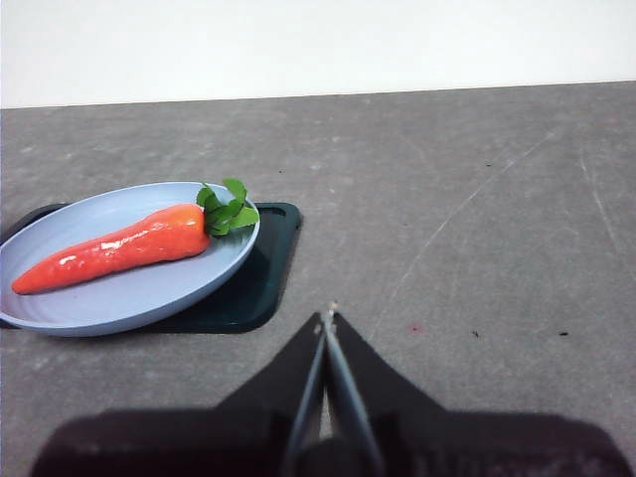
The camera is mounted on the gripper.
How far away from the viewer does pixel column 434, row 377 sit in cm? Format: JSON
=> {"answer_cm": 25.5}
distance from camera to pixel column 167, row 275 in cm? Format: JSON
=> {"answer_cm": 33.5}
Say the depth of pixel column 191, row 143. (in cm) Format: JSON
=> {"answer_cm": 58.8}
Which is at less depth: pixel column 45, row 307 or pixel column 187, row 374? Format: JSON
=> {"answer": "pixel column 187, row 374"}
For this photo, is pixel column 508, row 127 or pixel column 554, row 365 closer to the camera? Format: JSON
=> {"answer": "pixel column 554, row 365"}
